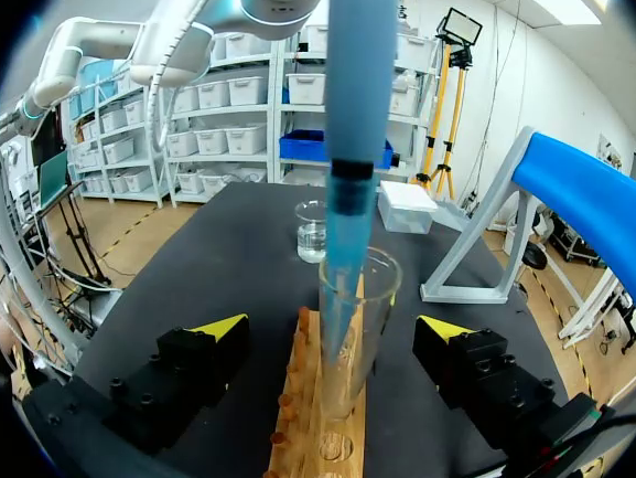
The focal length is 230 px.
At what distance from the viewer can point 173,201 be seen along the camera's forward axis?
2128mm

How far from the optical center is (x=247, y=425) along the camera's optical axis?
6.47 inches

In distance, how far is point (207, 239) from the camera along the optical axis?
1.373ft

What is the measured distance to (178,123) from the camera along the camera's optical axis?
2.079 m

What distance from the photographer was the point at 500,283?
29.0 centimetres

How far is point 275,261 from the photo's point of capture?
0.376m

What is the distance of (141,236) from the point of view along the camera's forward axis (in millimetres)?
1687

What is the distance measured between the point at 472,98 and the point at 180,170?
3.152m

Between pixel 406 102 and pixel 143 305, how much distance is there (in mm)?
1726

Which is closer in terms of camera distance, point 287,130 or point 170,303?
point 170,303

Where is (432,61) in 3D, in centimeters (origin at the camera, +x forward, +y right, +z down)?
(118.4, 81.7, -131.6)

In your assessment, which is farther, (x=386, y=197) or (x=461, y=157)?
(x=461, y=157)

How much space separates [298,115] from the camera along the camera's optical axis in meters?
2.008

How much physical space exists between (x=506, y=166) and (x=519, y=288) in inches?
72.82

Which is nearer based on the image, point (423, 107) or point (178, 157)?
point (423, 107)

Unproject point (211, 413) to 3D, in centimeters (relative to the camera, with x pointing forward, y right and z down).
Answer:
(16.8, -11.2, 17.6)

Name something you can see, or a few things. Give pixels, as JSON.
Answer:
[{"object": "test tube", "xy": [363, 299]}, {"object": "rack", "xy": [320, 465]}]

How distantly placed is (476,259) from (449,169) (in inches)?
62.99
